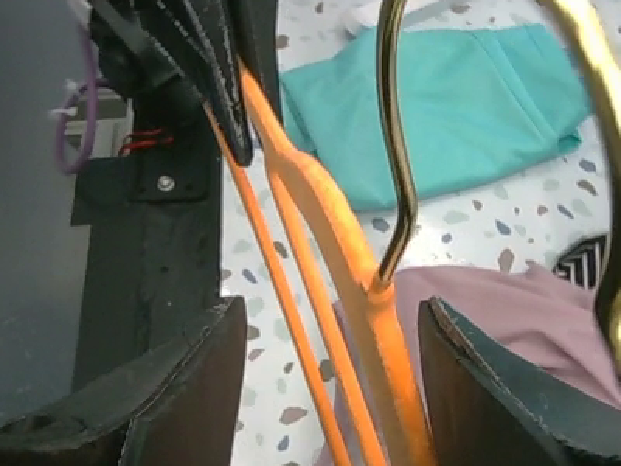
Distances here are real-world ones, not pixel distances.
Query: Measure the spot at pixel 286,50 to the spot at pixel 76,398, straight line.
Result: Around 56.4 cm
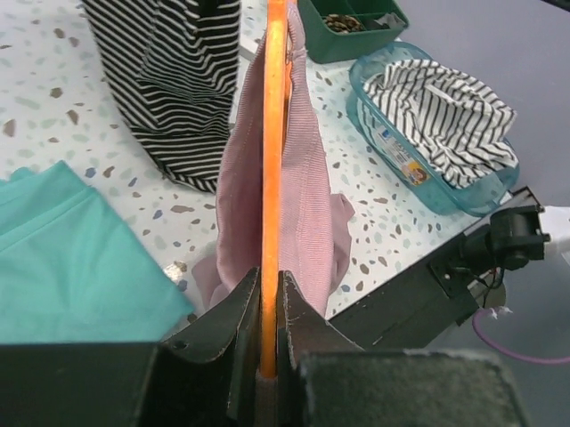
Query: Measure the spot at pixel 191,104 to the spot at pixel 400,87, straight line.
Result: Around 48.9 cm
